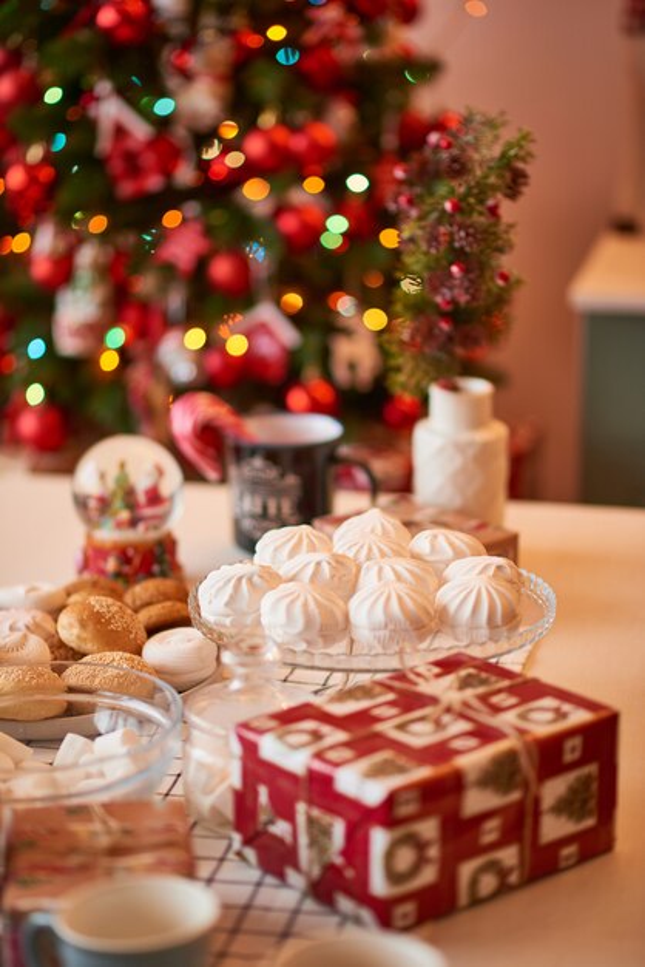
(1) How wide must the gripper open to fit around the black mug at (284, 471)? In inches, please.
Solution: 5.1 in.
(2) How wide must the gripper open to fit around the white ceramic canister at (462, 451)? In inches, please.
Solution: 3.3 in.
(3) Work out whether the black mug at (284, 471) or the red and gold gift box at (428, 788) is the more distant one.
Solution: The black mug.
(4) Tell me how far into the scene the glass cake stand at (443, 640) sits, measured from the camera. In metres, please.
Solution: 1.611 m.
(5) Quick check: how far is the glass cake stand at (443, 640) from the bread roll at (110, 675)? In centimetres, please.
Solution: 24.0 cm.
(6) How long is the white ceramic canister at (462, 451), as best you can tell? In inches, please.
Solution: 4.7 in.
